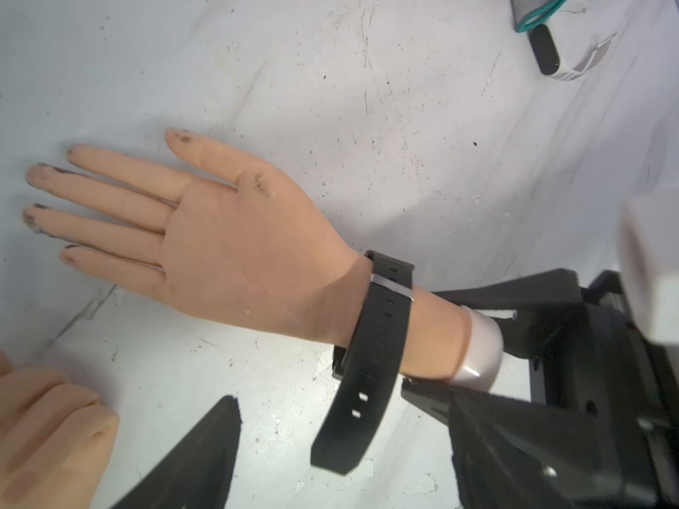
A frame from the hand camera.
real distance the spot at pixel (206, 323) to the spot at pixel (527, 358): 8.2 inches
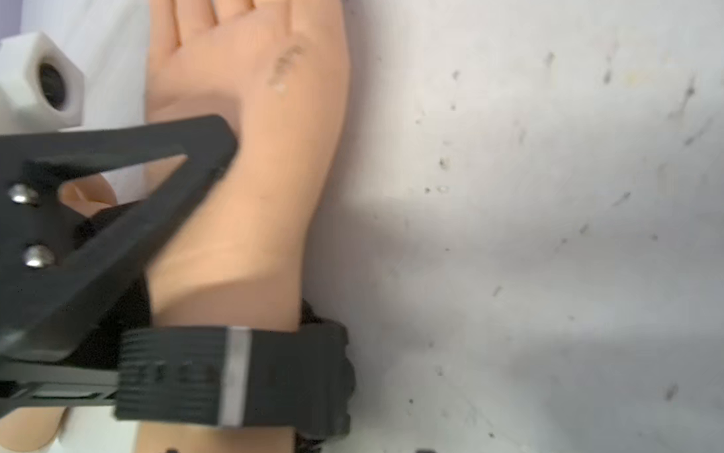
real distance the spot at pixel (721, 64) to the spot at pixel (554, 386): 2.9 inches
